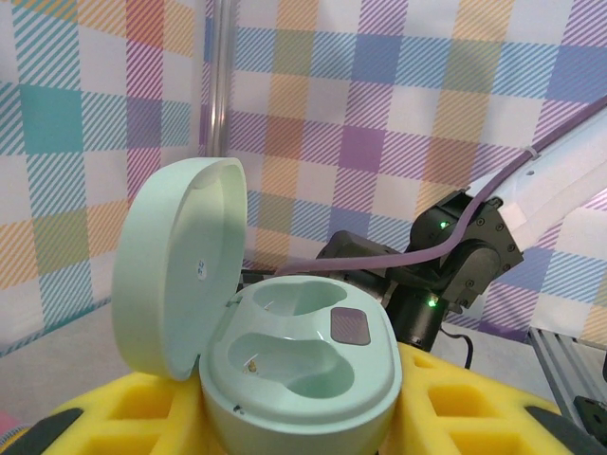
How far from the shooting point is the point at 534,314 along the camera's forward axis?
732 millimetres

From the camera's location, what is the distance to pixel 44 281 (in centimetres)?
54.4

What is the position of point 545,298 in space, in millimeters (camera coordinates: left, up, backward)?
(-482, -135, -718)

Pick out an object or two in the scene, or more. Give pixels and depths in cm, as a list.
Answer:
- case (303, 364): 7.3 cm

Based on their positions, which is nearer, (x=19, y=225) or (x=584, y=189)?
(x=584, y=189)

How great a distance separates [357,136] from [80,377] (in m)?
0.633

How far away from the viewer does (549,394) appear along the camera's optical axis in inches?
21.36

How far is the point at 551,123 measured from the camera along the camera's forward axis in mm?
658

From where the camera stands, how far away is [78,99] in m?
0.538

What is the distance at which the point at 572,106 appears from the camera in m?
0.643

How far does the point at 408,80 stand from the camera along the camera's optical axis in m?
0.719

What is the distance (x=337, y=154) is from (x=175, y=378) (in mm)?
768

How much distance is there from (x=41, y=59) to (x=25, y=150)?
0.393 ft

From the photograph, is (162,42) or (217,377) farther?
(162,42)

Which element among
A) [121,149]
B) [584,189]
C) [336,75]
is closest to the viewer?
[584,189]

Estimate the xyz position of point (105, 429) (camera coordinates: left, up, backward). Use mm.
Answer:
(29, -30, -55)

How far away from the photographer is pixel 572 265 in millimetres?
690

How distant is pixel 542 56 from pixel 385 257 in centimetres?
59.4
